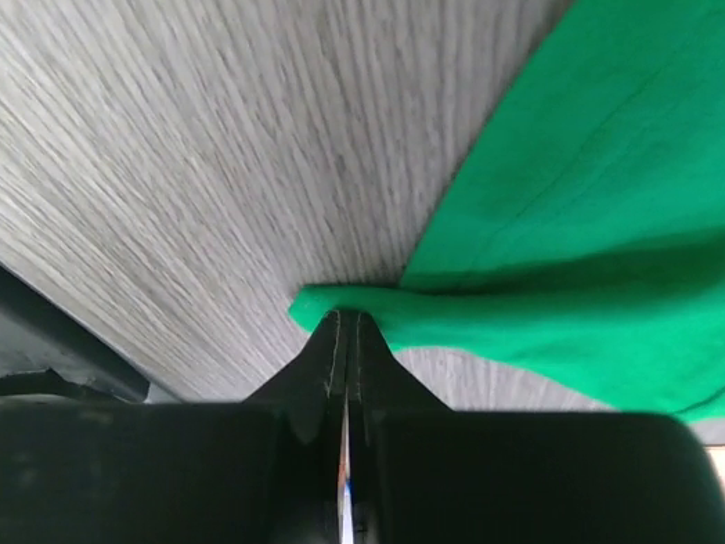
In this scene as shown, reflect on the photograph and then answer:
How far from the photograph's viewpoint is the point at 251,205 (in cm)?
12.0

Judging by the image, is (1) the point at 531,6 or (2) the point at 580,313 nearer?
(1) the point at 531,6

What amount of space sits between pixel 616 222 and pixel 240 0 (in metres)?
0.089

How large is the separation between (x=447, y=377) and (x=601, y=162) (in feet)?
0.421

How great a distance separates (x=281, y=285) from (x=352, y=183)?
49 millimetres

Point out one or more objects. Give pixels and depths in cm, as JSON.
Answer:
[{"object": "green t-shirt", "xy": [608, 200], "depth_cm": 11.2}]

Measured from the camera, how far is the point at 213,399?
0.242 m

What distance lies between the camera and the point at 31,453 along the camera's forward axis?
32mm

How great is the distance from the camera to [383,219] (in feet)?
0.408

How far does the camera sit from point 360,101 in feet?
0.308

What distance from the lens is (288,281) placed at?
15.0cm

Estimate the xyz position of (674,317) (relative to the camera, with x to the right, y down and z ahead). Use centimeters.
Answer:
(8.3, 1.2, 14.4)

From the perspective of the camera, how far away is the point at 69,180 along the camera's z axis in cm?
11.2

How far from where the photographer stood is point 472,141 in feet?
0.337

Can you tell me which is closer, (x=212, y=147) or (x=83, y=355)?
(x=212, y=147)

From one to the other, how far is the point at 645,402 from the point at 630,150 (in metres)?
0.148

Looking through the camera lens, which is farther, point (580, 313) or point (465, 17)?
point (580, 313)

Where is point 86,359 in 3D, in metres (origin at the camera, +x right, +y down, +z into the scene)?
(-0.102, 0.032, 0.200)
